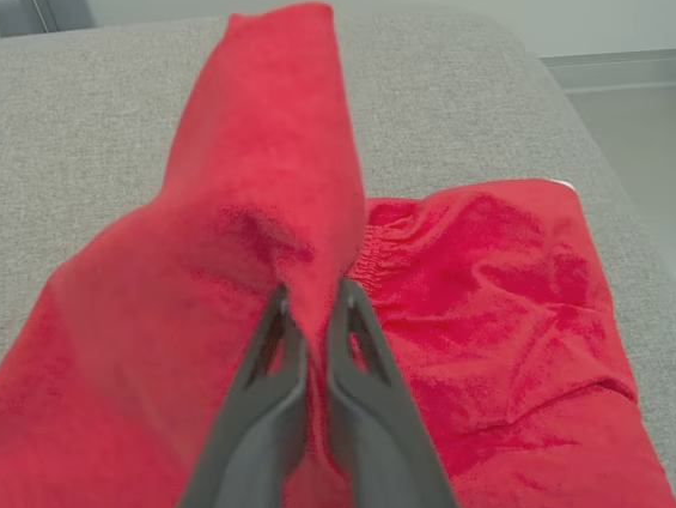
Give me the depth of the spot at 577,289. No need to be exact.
27 centimetres
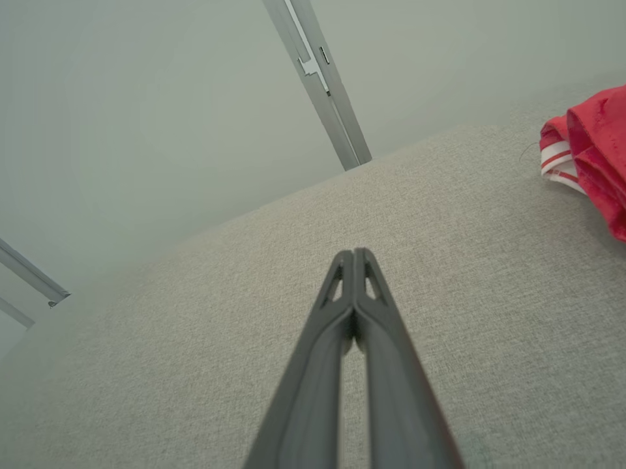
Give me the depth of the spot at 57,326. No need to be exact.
52 centimetres
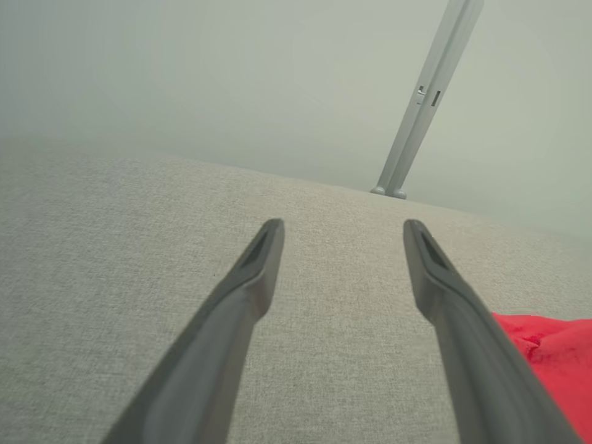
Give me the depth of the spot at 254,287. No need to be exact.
8 centimetres
